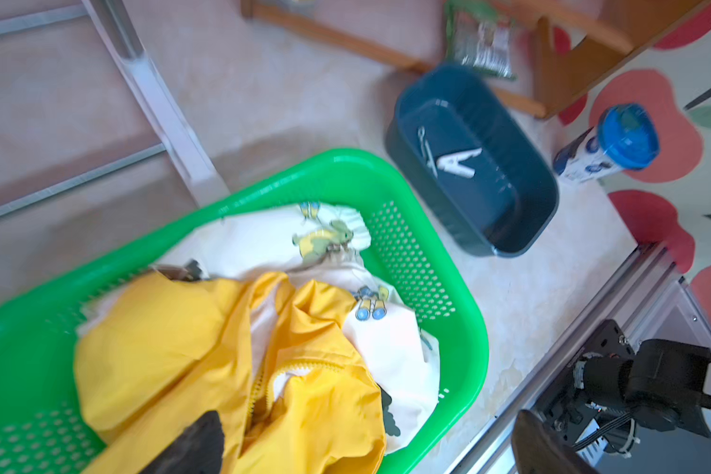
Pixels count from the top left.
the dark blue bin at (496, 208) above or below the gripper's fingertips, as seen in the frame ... Above
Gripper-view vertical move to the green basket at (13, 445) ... Down
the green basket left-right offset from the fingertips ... 10 inches to the left
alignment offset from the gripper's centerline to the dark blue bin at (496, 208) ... 8 inches to the right and 3 inches down
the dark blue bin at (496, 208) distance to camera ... 19 inches
